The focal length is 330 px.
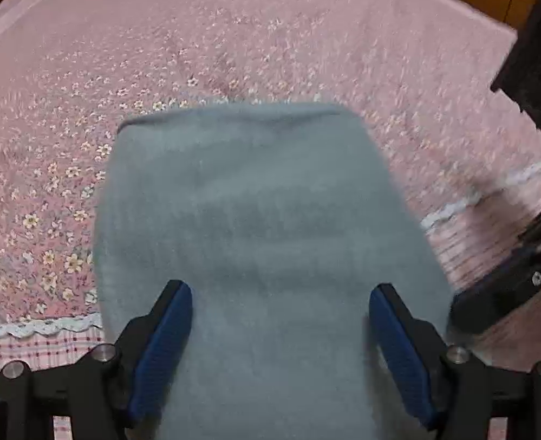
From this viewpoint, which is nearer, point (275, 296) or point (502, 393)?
point (502, 393)

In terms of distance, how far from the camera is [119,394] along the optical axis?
0.07m

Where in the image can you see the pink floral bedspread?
[183,47]

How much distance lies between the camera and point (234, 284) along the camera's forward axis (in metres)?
0.15

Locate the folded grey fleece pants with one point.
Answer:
[260, 264]

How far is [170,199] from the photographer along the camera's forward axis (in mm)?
183

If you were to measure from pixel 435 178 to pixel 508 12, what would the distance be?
2103 mm

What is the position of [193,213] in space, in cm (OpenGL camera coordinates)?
(-4.2, 0.3, -17.7)

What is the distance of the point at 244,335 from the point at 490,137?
289 millimetres

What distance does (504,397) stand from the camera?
5.9cm

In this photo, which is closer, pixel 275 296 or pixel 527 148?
pixel 275 296

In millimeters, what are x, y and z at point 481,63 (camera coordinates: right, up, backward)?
(323, 235, -391)

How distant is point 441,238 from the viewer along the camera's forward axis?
19.1cm

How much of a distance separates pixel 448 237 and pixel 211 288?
0.485ft

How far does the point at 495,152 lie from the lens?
25.3cm

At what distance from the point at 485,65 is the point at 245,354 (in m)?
0.52

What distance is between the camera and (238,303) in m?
0.15

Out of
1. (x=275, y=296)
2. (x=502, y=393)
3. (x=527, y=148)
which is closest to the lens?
(x=502, y=393)

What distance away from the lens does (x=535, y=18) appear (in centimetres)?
10.5
